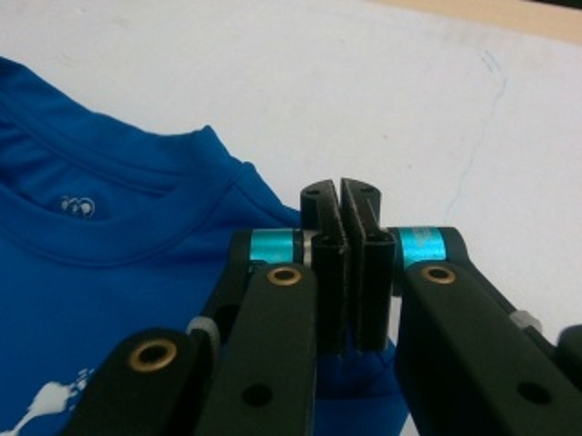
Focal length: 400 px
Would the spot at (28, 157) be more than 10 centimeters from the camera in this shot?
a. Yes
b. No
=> a. Yes
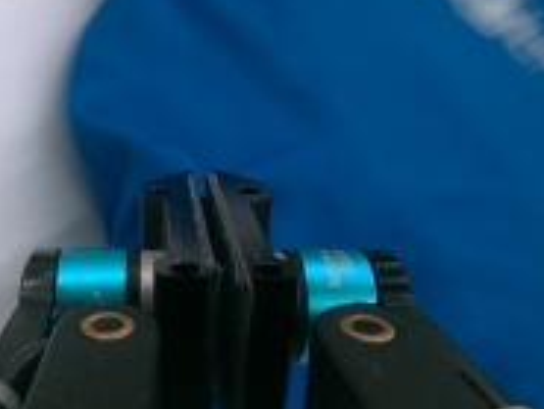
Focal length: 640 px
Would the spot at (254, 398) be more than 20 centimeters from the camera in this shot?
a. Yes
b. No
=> b. No
